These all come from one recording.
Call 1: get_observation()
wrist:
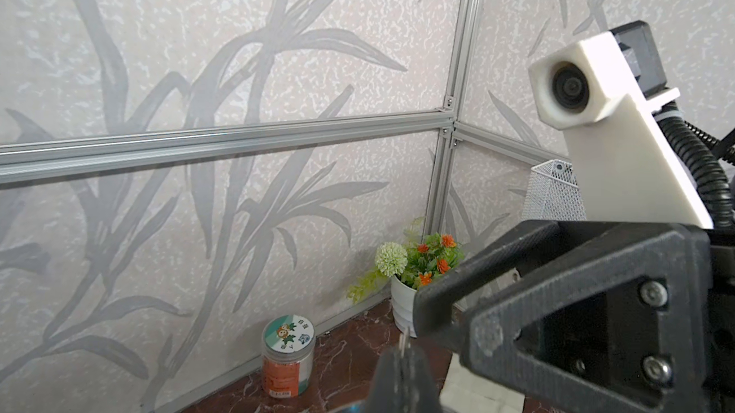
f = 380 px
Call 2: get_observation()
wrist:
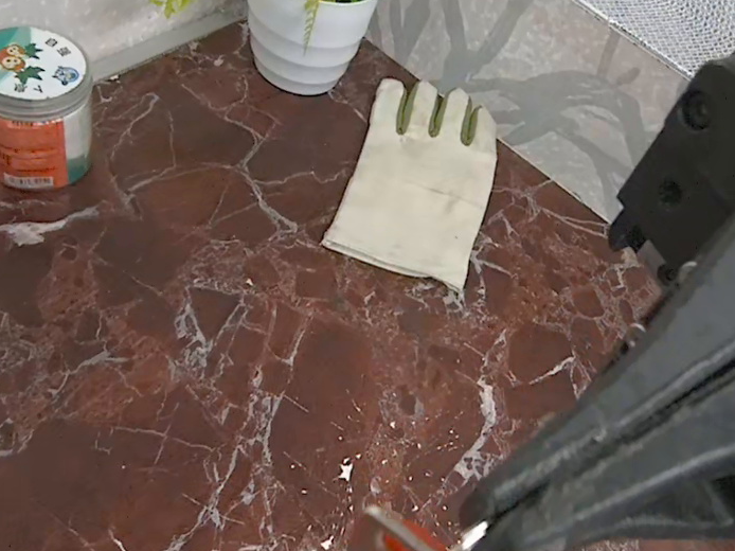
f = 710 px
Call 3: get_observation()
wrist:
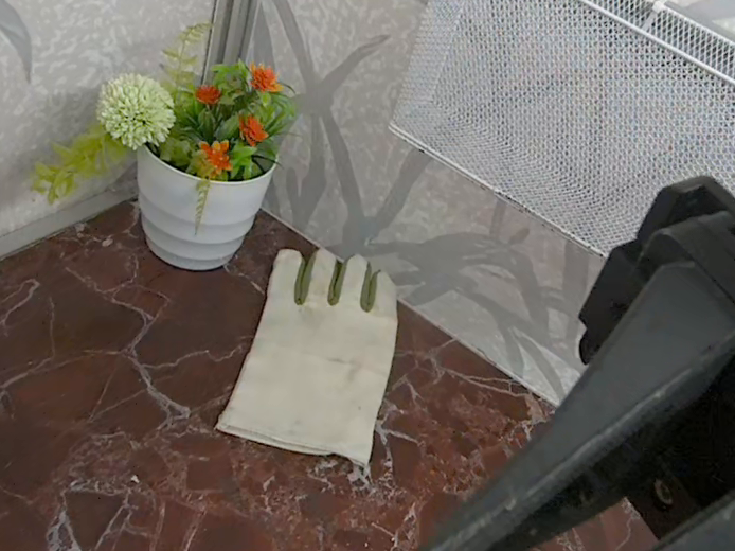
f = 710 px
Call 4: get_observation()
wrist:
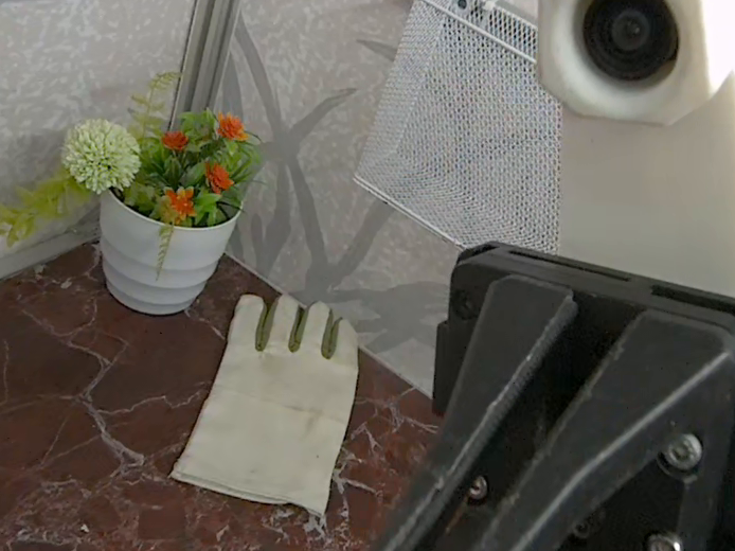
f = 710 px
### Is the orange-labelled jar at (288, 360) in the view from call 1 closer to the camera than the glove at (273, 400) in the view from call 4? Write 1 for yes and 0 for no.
1

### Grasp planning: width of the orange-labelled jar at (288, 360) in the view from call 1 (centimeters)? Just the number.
7.6

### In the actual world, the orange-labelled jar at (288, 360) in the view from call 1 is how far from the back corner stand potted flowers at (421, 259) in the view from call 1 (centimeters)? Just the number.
28.5

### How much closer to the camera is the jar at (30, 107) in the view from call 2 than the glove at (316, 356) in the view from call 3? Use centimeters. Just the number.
16.9

